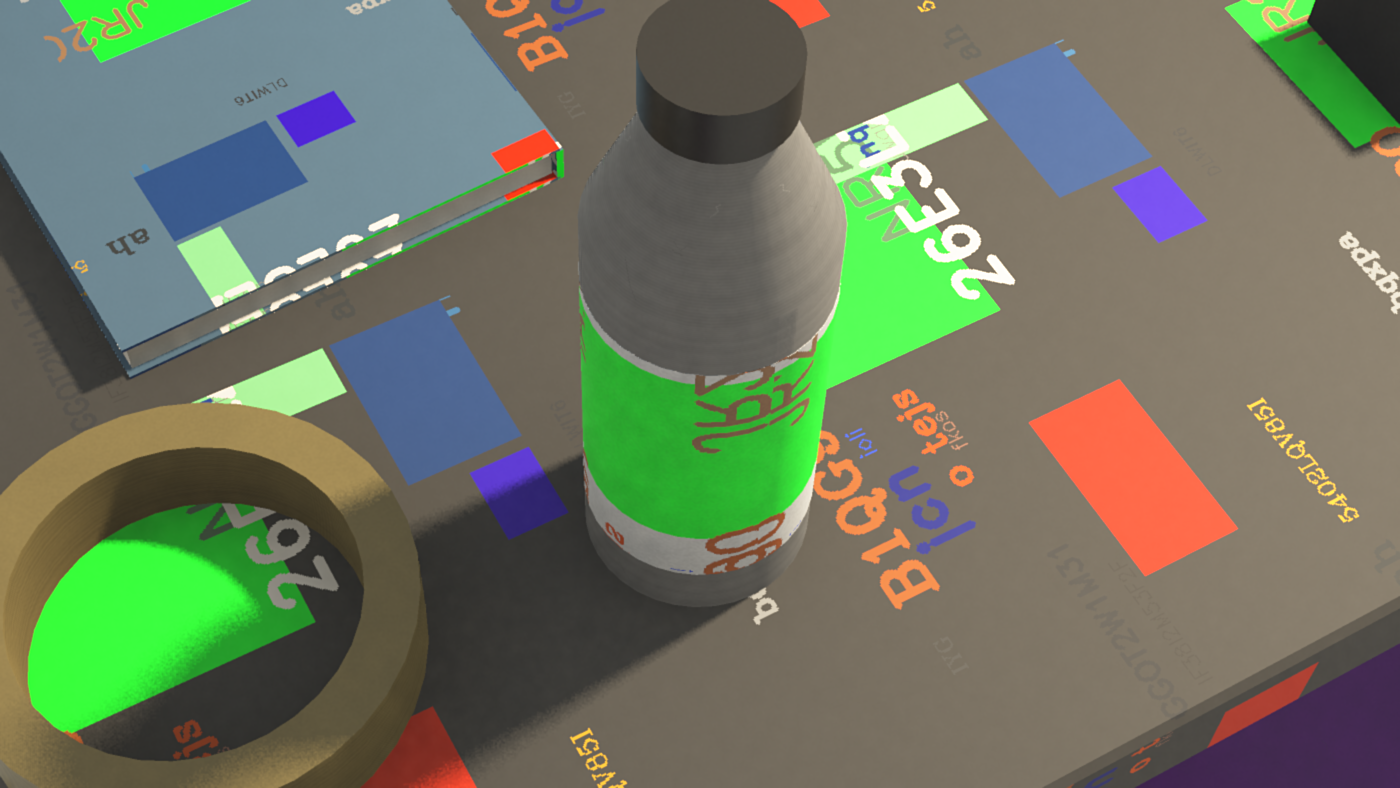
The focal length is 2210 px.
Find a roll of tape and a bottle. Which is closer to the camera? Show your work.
Roll of tape: at (199, 471), depth ≈ 50.1 cm
Bottle: at (707, 308), depth ≈ 41.0 cm
Comparison: 41.0 < 50.1
Answer: bottle
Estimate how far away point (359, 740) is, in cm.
45.9
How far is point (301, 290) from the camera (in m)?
0.55
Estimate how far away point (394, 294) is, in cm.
54.8
